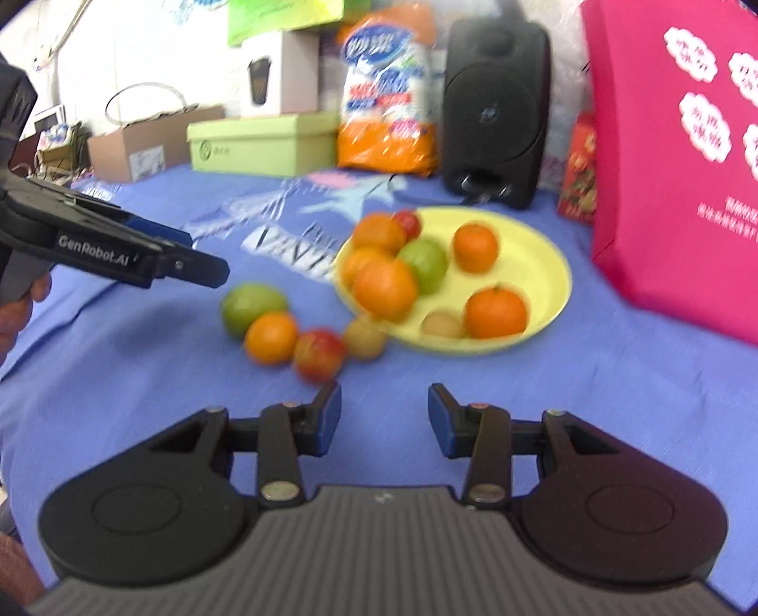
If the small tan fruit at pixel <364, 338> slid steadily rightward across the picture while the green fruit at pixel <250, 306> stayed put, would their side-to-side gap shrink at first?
no
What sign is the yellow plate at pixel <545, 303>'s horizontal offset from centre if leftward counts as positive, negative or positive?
negative
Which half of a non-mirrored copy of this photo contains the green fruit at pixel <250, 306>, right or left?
left
